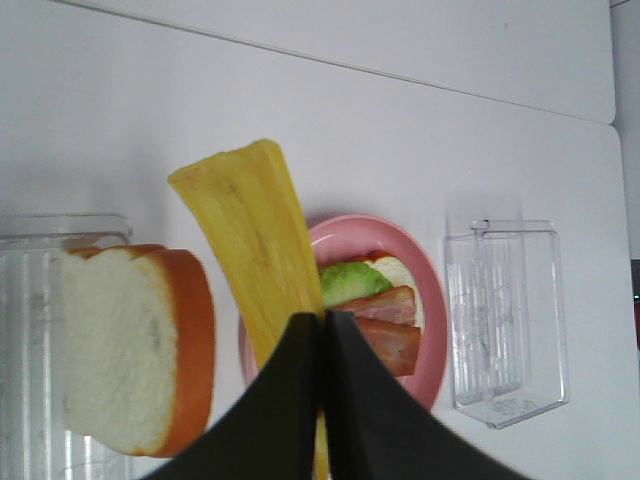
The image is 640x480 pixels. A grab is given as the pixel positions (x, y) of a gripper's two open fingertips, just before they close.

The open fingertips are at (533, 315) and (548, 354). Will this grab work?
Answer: No

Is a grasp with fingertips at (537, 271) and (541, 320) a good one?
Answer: No

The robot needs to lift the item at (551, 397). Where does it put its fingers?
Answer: [[526, 374], [539, 421]]

